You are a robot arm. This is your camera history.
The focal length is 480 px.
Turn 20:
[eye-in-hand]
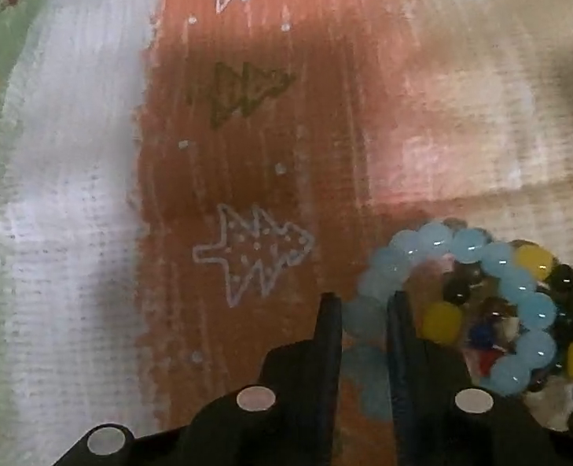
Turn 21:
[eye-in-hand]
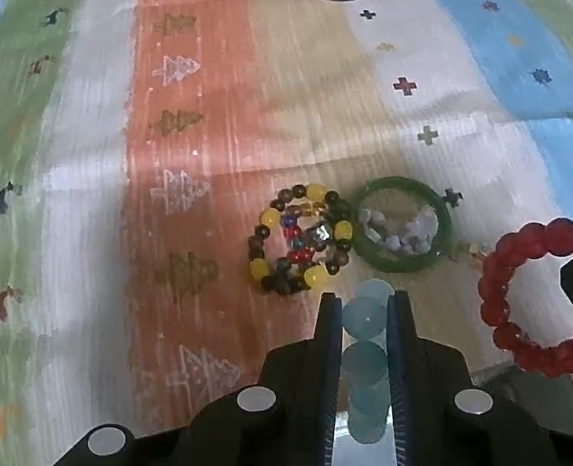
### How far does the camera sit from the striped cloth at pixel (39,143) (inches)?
The depth is 13.7 in.

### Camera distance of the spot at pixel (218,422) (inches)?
2.9 in from the camera.

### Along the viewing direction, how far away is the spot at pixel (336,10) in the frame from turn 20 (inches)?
It's about 7.4 in away.

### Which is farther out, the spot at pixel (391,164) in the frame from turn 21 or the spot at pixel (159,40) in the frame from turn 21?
Farther: the spot at pixel (159,40) in the frame from turn 21

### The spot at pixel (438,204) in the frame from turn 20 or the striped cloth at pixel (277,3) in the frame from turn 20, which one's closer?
The spot at pixel (438,204) in the frame from turn 20 is nearer the lens.

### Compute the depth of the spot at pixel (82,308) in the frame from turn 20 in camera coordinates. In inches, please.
Roughly 6.5 in.

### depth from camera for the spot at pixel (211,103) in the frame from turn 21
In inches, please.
Its depth is about 14.6 in.

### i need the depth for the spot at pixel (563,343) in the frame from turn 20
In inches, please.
Depth: 5.3 in.

